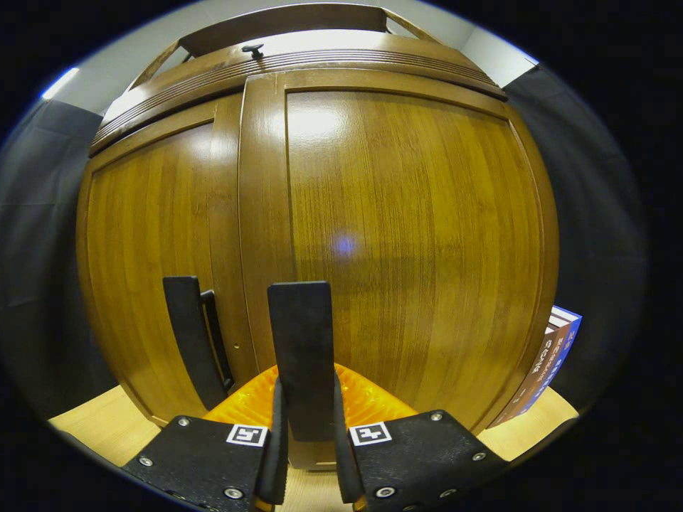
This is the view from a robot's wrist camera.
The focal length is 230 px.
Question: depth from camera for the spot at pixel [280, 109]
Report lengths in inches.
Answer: 5.9 inches.

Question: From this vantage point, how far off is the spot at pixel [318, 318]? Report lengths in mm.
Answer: 118 millimeters.

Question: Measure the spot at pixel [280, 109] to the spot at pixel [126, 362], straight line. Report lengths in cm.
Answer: 40.9 centimeters.

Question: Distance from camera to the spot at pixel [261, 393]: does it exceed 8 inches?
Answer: No.

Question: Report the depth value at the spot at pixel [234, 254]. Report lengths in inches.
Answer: 6.3 inches.

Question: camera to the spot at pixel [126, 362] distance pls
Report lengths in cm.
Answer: 18.0 centimeters.

